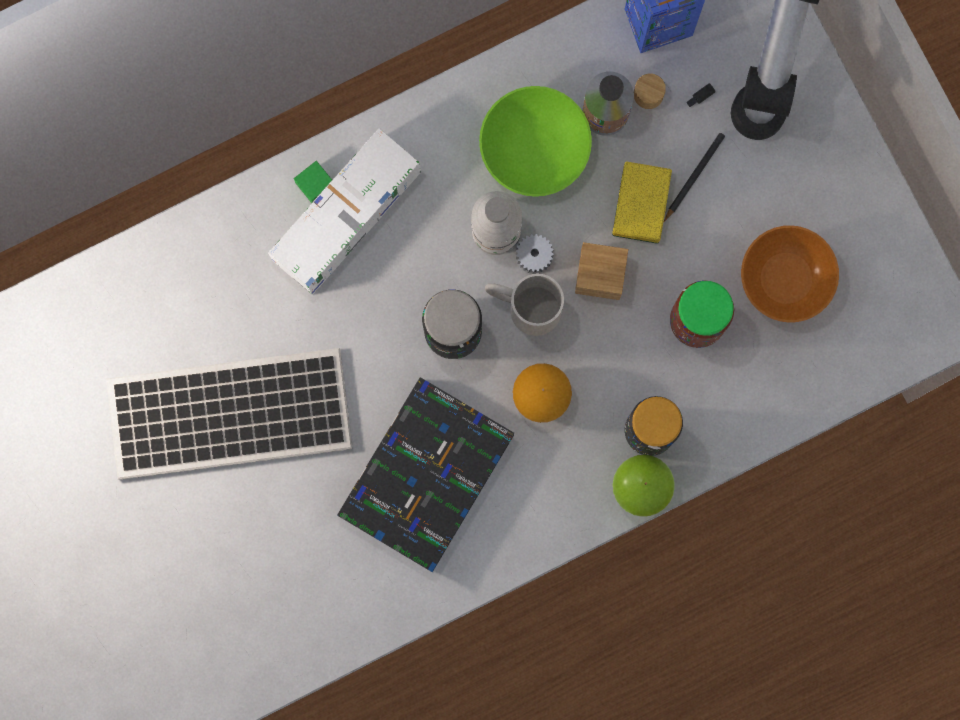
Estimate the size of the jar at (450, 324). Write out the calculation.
Physical span: about 7.1 cm
Endpoints: (423, 324), (481, 324)
Span in the image = 481 - 423 = 58 px
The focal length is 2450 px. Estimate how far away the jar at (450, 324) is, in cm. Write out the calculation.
Distance = focal length * physical span / span in the image = 2450 * 7.1 / 58 = 299.9 cm
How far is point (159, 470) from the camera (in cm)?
311.8
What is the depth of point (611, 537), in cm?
312.2
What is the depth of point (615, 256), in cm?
310.4
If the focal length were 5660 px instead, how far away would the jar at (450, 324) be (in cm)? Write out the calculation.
Distance = focal length * physical span / span in the image = 5660 * 7.1 / 58 = 692.9 cm
